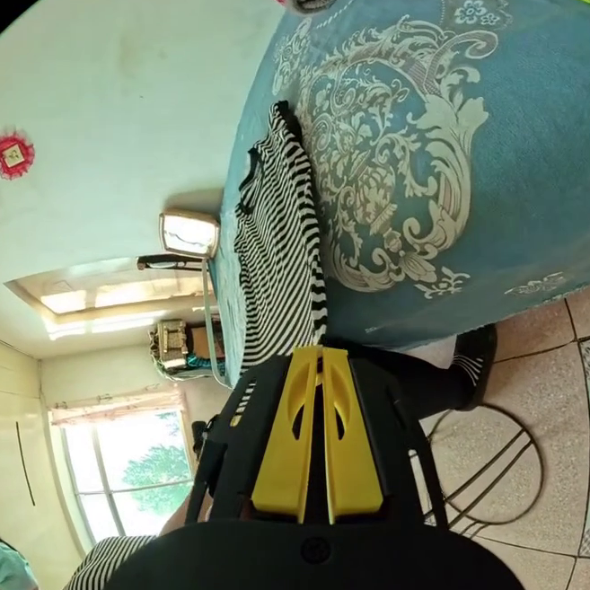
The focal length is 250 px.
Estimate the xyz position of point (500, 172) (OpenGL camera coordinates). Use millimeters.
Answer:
(102, 71, -98)

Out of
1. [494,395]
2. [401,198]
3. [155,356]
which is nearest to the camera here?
[401,198]

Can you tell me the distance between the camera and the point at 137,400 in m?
2.242

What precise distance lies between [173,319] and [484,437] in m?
2.320

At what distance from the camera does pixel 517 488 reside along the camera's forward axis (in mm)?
304

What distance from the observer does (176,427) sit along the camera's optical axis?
94.57 inches

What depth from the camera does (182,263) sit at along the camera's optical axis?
140.8 centimetres

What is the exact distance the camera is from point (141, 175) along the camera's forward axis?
2.749 feet

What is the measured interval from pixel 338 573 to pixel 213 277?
4.326ft

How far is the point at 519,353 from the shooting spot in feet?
1.217

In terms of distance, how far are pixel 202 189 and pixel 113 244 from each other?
58.6cm

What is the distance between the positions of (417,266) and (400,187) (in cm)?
5.7

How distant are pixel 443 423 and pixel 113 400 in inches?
117.98

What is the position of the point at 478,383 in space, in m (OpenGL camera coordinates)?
(0.402, -0.175, -0.433)

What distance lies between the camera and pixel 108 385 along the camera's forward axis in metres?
2.267

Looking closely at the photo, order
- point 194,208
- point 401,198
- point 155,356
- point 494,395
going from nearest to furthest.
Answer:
point 401,198 → point 494,395 → point 194,208 → point 155,356

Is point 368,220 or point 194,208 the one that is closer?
point 368,220

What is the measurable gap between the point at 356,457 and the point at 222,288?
1.110 metres

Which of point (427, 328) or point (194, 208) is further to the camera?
point (194, 208)

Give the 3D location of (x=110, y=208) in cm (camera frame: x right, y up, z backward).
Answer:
(-78.7, 41.2, -92.3)

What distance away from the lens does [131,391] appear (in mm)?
2297

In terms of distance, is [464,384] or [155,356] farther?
[155,356]

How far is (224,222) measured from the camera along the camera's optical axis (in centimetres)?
100.6
